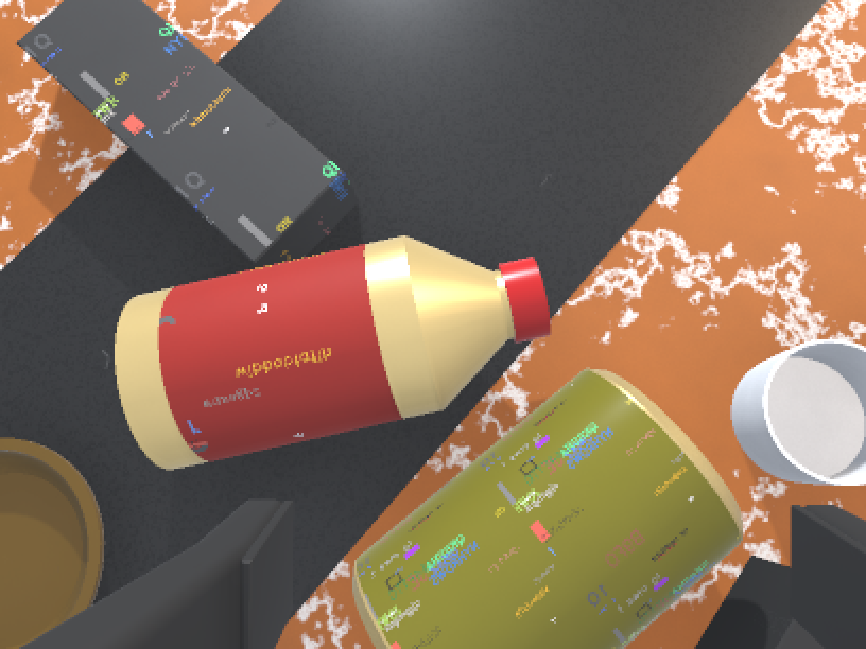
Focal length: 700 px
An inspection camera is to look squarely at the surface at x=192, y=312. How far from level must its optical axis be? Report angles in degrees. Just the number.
64
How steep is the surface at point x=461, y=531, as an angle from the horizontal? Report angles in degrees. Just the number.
38
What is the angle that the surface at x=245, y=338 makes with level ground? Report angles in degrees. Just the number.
0
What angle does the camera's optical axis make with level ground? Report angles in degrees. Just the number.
77
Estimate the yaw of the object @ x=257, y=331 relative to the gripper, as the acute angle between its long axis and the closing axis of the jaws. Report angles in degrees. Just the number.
12
